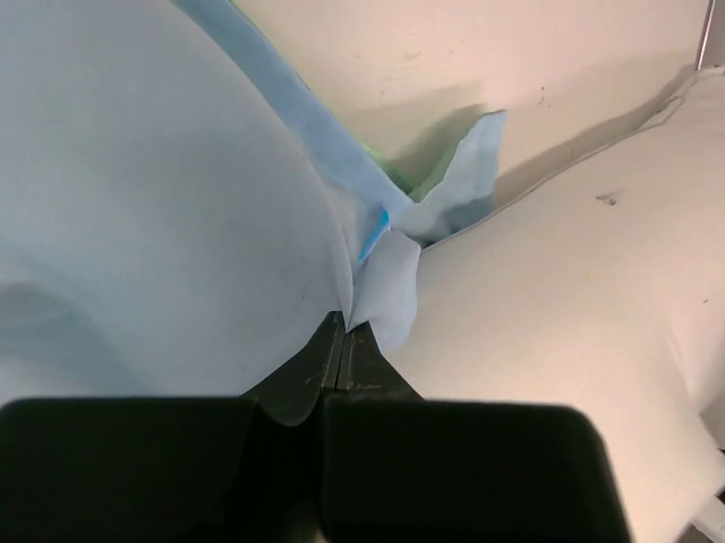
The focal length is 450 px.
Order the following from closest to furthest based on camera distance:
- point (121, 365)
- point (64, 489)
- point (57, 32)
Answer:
1. point (64, 489)
2. point (57, 32)
3. point (121, 365)

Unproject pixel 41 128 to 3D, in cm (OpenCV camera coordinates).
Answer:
(-17.3, -7.9, 23.7)

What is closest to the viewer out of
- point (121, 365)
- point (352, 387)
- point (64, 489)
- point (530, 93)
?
point (64, 489)

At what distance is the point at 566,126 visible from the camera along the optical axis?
47.4 centimetres

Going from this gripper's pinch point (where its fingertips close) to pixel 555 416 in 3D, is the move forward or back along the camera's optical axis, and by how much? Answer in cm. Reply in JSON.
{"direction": "back", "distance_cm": 11.5}

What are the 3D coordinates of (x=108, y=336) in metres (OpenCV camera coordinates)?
(-0.169, 0.040, 0.293)

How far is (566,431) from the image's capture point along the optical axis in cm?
3.3

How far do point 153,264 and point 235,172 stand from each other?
0.08m

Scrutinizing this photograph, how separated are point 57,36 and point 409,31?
0.23 m

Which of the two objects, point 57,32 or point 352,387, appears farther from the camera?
point 57,32

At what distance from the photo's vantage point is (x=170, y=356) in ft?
1.04

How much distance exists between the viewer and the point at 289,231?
1.035 ft

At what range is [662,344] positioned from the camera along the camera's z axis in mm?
324

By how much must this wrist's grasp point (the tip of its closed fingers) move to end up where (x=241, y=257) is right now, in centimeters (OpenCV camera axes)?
(-7.9, -3.0, 16.5)

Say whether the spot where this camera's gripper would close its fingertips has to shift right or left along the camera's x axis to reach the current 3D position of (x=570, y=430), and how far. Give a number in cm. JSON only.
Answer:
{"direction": "right", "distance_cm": 2.2}

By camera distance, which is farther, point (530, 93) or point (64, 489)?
point (530, 93)

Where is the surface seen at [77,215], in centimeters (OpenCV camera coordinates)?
(-16.9, -3.6, 26.1)

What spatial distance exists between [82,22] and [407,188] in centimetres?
24.7

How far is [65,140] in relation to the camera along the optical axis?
24.5cm

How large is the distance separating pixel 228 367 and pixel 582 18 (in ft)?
1.52

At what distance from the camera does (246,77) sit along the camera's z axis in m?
0.27

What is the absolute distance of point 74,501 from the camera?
0.098 ft

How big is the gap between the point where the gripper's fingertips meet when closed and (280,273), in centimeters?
18.6

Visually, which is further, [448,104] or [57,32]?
[448,104]

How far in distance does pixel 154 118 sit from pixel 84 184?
2.23 inches

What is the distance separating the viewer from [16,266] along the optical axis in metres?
0.25

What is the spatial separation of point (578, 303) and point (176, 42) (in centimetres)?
30.3
